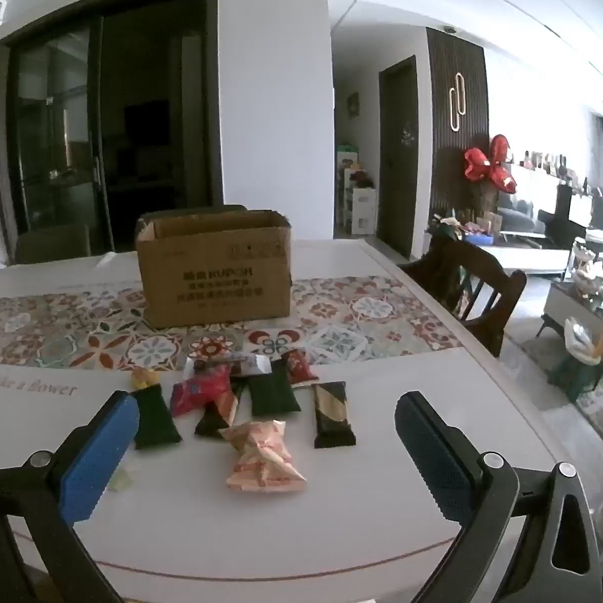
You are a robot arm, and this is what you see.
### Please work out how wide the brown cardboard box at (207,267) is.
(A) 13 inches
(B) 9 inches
B

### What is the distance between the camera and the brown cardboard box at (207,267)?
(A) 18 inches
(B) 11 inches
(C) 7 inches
A

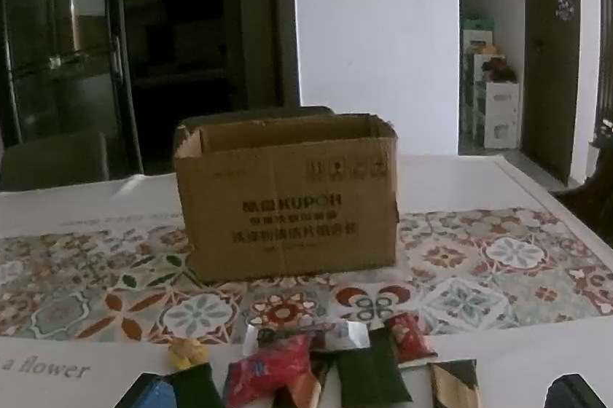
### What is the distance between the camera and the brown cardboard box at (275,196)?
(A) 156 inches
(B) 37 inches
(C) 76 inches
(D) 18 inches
D

